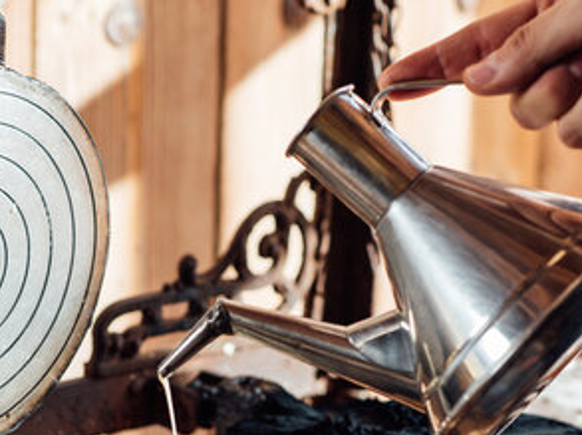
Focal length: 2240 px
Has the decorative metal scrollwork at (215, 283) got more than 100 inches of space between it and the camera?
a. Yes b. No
b
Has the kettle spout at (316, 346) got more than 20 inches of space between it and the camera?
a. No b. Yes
b
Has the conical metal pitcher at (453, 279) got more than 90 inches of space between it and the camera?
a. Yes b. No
b
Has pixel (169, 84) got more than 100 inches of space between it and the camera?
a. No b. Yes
a
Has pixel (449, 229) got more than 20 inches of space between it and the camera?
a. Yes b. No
a
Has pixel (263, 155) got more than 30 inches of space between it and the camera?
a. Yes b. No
a
